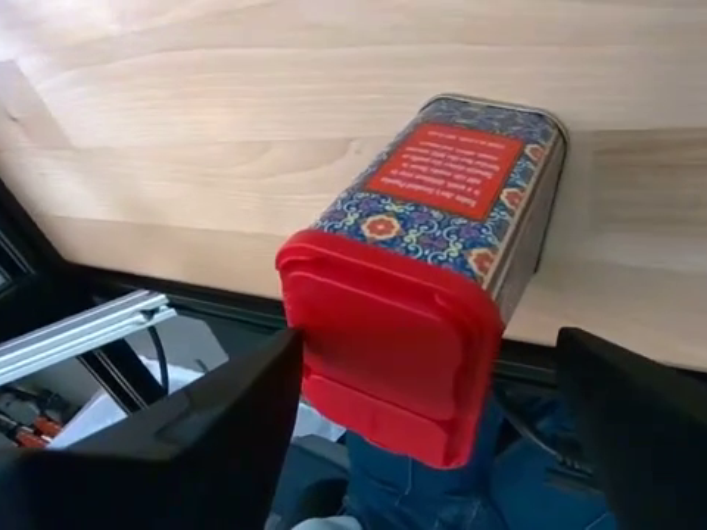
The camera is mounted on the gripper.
### Tell me the distance from the viewpoint to point [165, 239].
a) 236 centimetres
b) 118 centimetres
c) 29 centimetres
d) 59 centimetres
c

### Could you check if point [581, 218] is closer to the camera than 9.7 centimetres?
a) Yes
b) No
b

### I'd like the distance from the camera to the red-lidded patterned box at [423, 280].
a) 17 centimetres
b) 72 centimetres
c) 8 centimetres
d) 35 centimetres
c

### Estimate the camera's range to point [205, 421].
a) 6 centimetres
b) 9 centimetres
a

### What depth does the camera see point [11, 418] at?
a) 113 centimetres
b) 205 centimetres
c) 372 centimetres
d) 676 centimetres
c

### Please tell me the depth of point [370, 299] as seen from the camera.
a) 24 centimetres
b) 5 centimetres
c) 15 centimetres
d) 9 centimetres
d

### Using depth, how far is the red-lidded patterned box at [423, 280] from point [58, 33]?
a) 23 centimetres
b) 35 centimetres
a

